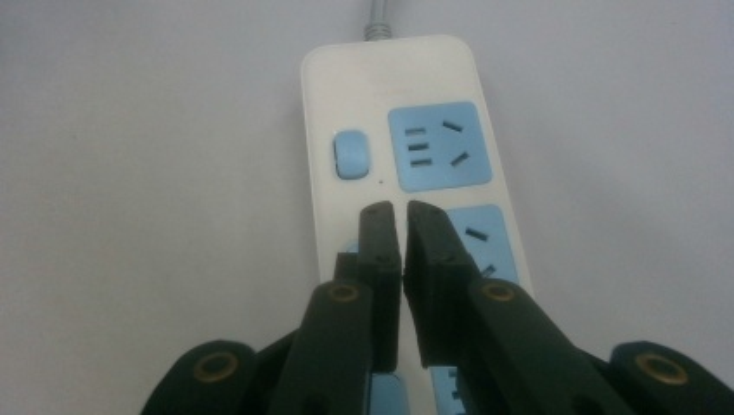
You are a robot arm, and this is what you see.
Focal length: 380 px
(1) What's the depth of the small blue switch in this frame?
A. 14 cm
B. 22 cm
C. 33 cm
Solution: A. 14 cm
